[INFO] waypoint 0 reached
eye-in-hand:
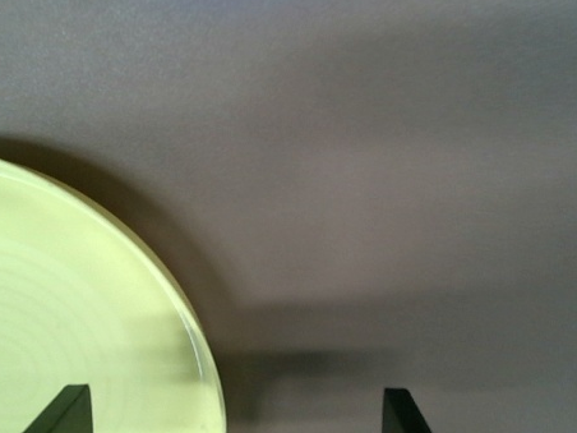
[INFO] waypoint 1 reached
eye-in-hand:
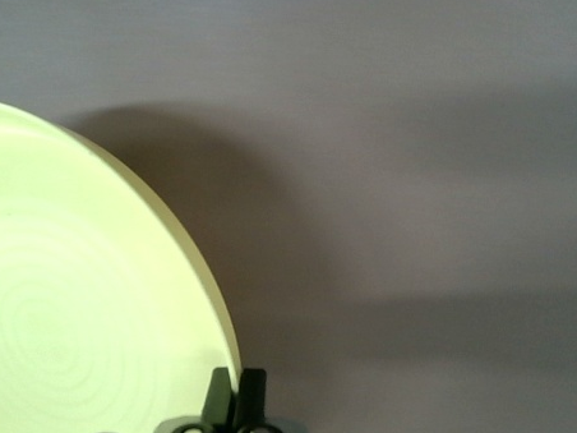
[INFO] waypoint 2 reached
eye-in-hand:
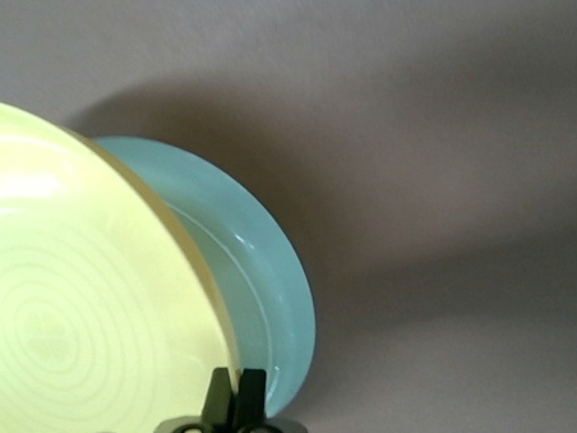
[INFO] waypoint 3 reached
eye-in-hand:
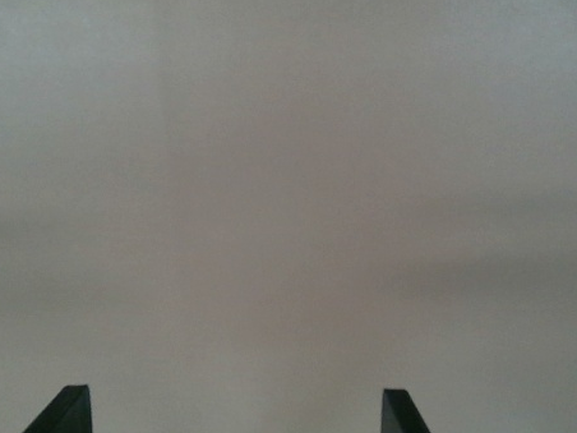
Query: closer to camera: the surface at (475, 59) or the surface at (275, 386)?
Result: the surface at (475, 59)
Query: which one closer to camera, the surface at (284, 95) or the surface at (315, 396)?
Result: the surface at (284, 95)
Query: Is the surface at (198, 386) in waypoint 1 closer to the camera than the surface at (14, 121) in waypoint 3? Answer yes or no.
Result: yes
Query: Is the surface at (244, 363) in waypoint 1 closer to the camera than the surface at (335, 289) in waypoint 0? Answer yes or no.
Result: no
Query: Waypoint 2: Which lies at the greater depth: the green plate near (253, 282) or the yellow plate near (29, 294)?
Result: the green plate
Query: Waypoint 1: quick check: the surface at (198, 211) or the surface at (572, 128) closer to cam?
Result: the surface at (572, 128)
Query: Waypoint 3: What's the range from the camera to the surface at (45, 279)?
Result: ~0.629 metres
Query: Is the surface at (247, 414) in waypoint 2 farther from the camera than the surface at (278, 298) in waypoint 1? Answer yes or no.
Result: no
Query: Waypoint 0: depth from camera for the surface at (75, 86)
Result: ~0.147 metres
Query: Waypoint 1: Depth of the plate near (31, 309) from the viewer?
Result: ~0.192 metres
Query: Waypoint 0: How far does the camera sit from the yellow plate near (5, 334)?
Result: ~0.172 metres
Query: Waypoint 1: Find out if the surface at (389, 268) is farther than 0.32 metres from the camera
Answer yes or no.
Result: no
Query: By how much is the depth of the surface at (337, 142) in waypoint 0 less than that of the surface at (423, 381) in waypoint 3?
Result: 0.511 metres
